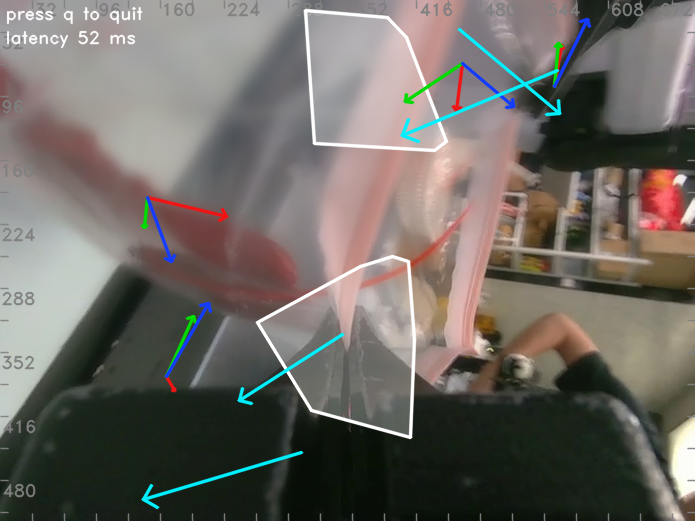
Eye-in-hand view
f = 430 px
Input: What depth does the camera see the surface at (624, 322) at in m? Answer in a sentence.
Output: The camera sees the surface at (624, 322) at a depth of 3.06 meters.
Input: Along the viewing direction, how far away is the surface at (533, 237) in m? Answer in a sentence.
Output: Relative to the camera, the surface at (533, 237) sits at a depth of 3.32 meters.
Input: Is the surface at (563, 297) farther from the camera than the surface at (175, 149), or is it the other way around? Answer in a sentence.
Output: Of the surface at (563, 297) and the surface at (175, 149), the one with the larger depth is the surface at (563, 297).
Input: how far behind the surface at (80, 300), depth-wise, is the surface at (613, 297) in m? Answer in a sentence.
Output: From the camera, the surface at (613, 297) is more distant than the surface at (80, 300) by 2.72 meters.
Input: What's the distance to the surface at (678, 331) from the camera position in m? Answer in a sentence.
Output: The scene depth at the surface at (678, 331) is 2.91 meters.
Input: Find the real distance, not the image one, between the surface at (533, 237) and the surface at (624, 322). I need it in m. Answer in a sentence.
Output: A straight line from the surface at (533, 237) to the surface at (624, 322) would be 0.89 meters long.
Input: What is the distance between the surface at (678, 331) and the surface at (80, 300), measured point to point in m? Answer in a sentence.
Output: In the real scene, the surface at (678, 331) and the surface at (80, 300) are separated by 3.62 meters, point to point.
